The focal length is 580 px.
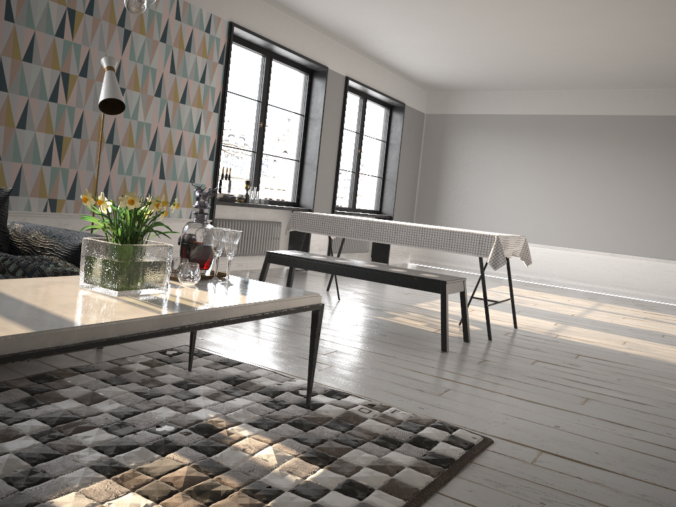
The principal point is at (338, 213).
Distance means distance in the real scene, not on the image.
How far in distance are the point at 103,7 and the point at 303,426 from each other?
12.9 ft

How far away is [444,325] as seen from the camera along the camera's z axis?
3837 mm

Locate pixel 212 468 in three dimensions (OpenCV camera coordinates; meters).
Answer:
(-0.39, 0.80, 1.84)

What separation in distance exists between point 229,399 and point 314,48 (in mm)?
5541

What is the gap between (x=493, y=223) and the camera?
9.49 meters

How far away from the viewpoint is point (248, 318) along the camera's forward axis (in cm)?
203

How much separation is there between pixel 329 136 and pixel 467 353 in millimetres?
4425

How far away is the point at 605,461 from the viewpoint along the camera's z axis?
227 cm

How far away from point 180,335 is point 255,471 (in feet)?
6.01

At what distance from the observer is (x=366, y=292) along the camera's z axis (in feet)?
20.0

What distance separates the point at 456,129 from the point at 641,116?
2785mm

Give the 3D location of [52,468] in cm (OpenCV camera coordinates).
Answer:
(-85, 76, 173)

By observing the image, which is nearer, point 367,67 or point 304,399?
point 304,399

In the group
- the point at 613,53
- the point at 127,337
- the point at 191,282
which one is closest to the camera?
the point at 127,337

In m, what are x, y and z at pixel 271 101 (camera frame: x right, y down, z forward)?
(-6.23, -10.47, 54.82)

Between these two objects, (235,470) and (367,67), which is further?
(367,67)

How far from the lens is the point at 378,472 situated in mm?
1914

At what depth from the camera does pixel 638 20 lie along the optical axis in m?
5.76

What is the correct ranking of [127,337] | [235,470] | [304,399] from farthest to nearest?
1. [304,399]
2. [235,470]
3. [127,337]

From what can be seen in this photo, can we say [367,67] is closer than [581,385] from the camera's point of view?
No

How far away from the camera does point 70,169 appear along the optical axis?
15.2ft

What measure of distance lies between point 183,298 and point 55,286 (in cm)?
43

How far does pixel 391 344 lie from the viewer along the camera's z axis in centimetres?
389
